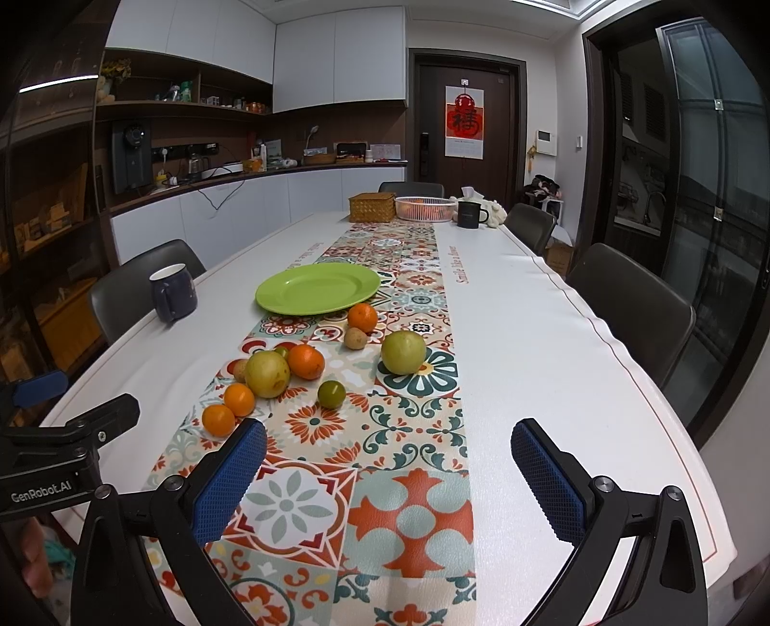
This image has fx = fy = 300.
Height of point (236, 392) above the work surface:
2.7 cm
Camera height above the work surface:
21.6 cm
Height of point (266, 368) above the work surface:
4.1 cm
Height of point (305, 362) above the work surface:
3.1 cm
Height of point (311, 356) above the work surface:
3.4 cm
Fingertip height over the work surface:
11.7 cm
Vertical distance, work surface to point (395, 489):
0.0 cm
